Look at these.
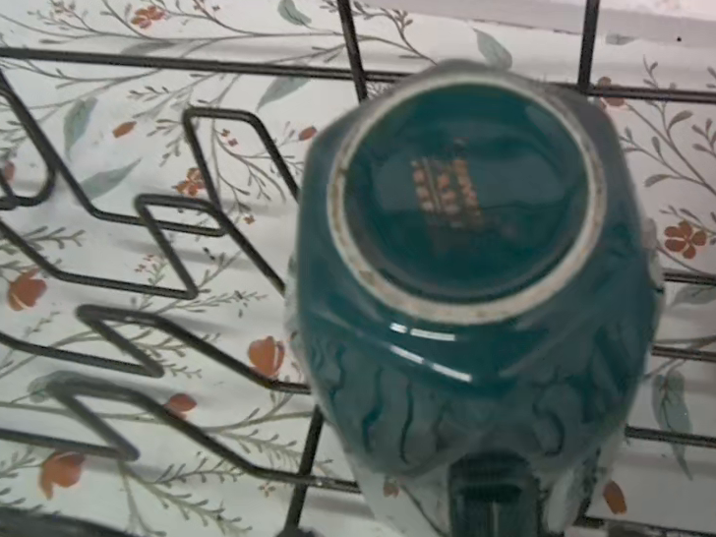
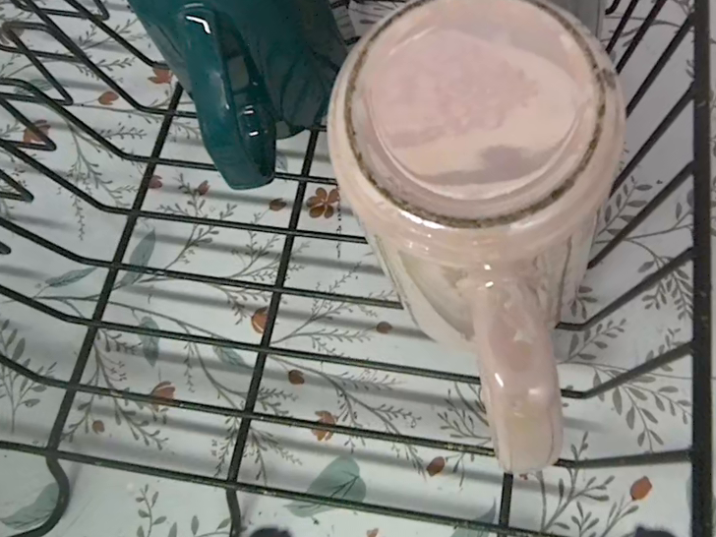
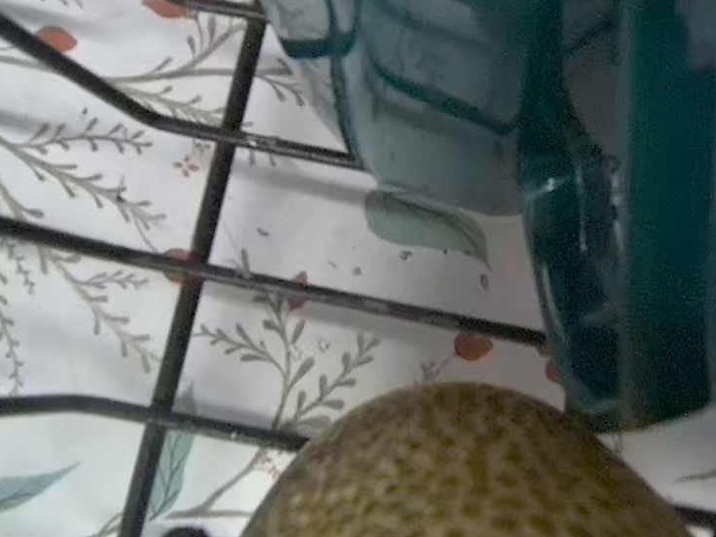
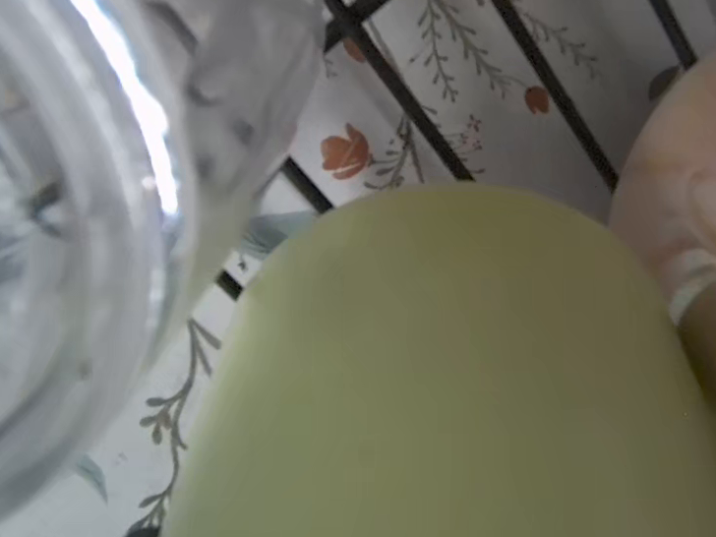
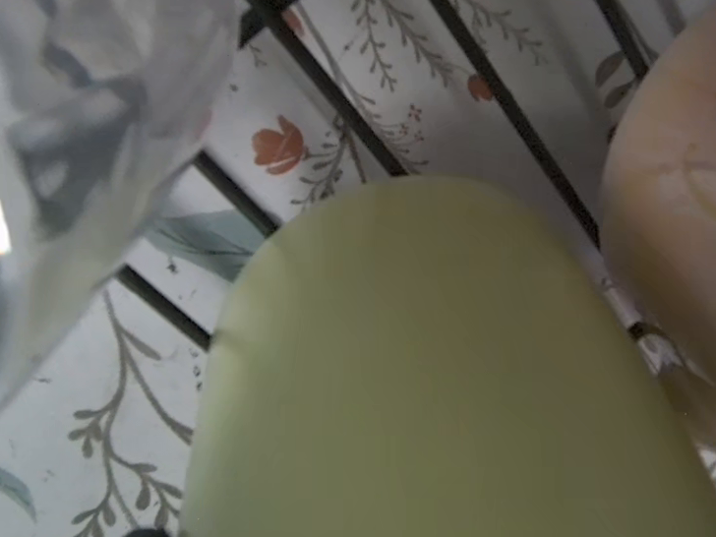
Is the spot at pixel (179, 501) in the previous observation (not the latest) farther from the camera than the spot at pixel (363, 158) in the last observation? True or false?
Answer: False.
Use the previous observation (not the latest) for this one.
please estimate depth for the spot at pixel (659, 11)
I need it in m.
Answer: 0.14
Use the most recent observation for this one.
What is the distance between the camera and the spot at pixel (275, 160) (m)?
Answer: 0.15
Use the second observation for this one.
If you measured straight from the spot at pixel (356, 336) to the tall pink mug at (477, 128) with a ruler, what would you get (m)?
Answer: 0.16
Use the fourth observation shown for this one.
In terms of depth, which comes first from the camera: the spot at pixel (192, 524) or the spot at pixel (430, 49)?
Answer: spot at pixel (192, 524)
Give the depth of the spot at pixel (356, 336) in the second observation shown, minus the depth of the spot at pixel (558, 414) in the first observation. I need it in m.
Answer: 0.21
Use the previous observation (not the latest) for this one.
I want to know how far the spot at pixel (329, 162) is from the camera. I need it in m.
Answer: 0.16
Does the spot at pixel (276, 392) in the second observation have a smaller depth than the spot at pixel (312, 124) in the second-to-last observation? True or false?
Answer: False.
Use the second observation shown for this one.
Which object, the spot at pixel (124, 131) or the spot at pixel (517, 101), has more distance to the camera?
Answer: spot at pixel (124, 131)
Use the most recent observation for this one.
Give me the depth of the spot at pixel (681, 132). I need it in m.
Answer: 0.10
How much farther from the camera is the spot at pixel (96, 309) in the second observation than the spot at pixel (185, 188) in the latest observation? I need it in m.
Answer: 0.19
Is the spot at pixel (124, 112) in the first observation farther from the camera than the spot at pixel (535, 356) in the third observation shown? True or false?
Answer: True.
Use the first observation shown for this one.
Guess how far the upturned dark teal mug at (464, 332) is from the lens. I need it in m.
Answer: 0.10
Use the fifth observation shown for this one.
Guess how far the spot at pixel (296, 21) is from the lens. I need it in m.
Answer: 0.14
